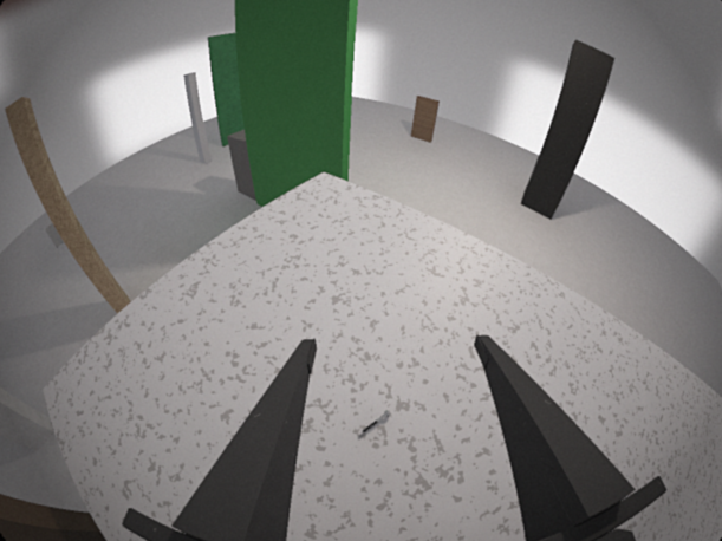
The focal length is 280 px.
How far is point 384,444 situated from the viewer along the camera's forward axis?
0.562ft

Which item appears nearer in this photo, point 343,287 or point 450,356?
point 450,356

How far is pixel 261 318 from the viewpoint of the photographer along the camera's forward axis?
238mm

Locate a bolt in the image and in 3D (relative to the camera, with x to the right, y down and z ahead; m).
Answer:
(377, 421), at (0.012, 0.108, 0.180)

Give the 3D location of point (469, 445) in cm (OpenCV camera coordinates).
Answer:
(8.1, 13.2, 16.9)

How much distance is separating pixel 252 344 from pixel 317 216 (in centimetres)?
18.4

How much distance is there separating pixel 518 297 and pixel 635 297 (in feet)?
8.052

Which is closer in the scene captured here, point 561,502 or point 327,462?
point 561,502

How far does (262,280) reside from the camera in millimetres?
268

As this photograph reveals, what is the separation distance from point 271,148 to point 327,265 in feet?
4.782

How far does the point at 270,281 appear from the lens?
0.878 feet

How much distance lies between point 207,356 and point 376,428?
0.151 m

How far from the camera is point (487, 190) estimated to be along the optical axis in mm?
2314

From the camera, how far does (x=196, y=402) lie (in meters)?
0.178

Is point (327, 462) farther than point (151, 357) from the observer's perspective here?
No

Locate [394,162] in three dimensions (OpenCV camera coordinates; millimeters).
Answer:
(317, -1039, 2532)

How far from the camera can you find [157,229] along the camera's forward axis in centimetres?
170.4

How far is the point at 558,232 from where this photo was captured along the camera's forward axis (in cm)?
198.5
